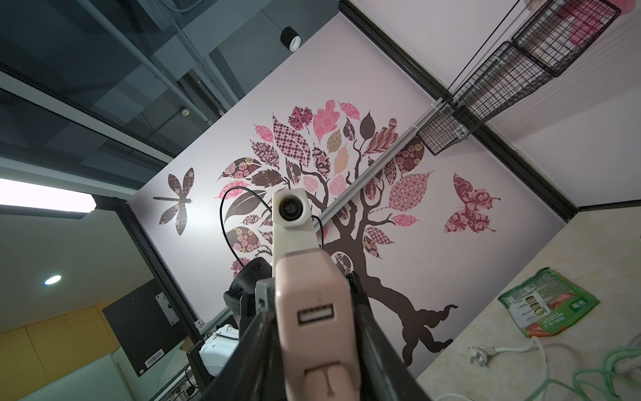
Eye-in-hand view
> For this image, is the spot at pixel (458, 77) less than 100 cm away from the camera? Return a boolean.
true
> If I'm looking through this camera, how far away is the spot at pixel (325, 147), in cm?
That's 75.2 cm.
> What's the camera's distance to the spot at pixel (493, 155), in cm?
Looks like 69.7 cm.
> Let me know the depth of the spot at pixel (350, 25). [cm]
I'd estimate 81.6 cm.
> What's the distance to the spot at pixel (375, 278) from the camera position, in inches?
26.5 in, roughly.
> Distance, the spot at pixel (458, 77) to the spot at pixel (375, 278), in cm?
Close to 60.3 cm.
